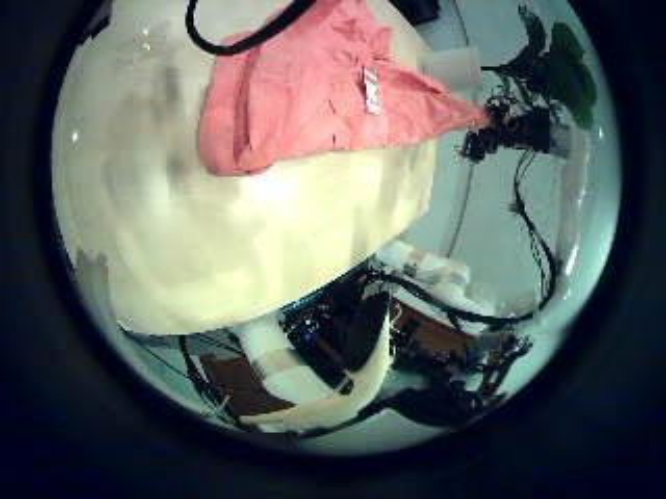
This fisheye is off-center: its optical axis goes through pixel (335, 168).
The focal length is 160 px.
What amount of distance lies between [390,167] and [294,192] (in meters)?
0.265

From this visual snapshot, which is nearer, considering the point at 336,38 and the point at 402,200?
the point at 336,38

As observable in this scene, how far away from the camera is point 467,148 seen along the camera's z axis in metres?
0.339

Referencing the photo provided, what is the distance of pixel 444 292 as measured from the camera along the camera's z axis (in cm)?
29.0

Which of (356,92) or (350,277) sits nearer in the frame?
(356,92)

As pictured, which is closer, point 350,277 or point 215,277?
point 215,277

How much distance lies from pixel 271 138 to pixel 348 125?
13.6 centimetres

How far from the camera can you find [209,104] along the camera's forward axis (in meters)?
0.127

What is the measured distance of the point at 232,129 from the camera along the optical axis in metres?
0.148

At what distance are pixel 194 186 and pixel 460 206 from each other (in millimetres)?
1353

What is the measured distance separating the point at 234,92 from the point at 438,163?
124.4 centimetres

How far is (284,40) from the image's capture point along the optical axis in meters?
0.164

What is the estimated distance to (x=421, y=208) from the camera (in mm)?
639

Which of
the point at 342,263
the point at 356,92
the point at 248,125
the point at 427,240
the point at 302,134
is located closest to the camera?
the point at 248,125

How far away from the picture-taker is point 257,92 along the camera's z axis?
159 millimetres

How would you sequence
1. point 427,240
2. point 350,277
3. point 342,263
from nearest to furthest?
1. point 342,263
2. point 350,277
3. point 427,240

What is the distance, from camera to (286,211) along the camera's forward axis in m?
0.225

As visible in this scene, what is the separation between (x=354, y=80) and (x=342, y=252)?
0.355 meters

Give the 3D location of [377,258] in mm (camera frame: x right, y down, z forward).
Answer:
(146, 313, 487)

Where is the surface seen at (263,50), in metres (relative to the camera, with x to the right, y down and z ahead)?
(-0.087, -0.142, 0.150)

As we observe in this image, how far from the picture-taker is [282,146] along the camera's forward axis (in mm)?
193

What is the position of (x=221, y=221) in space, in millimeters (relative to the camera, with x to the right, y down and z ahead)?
(-143, 67, 165)

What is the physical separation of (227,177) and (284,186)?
0.077 meters
